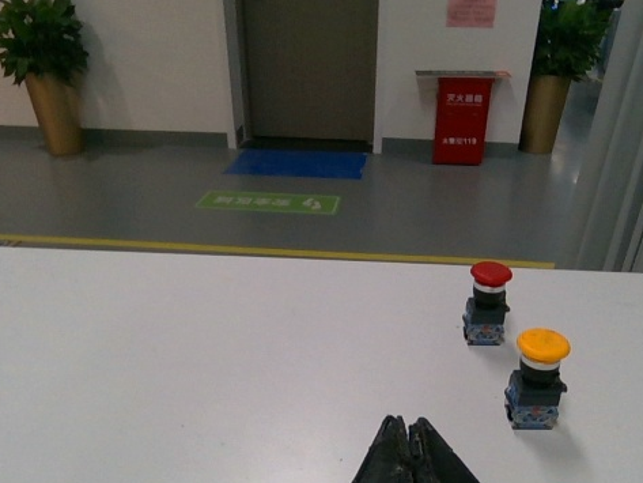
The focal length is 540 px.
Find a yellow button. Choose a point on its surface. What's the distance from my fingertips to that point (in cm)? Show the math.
Where the fingertips would meet: at (391, 432), depth ≈ 10.0 cm
Yellow button: at (545, 346), depth ≈ 38.7 cm
Forward = object depth - fingertip depth = 38.7 - 10.0 = 28.7 cm
Right of the fingertips ≈ 13.3 cm
Down from the fingertips ≈ 0.3 cm
Total distance = √(forward² + right² + down²) = √(28.7² + 13.3² + 0.3²) = 31.6 cm
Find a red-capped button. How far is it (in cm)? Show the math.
Location: (491, 274)
Edge pixels: (472, 274), (511, 274)
Apparent size = 511 - 472 = 39 px
Actual size ≈ 3.5 cm
Distance from the camera = focal length × actual size / apparent size = 540 × 3.5 / 39 = 48.5 cm
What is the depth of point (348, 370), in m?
0.48
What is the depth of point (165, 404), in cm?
44.2
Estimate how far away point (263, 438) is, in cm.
40.9
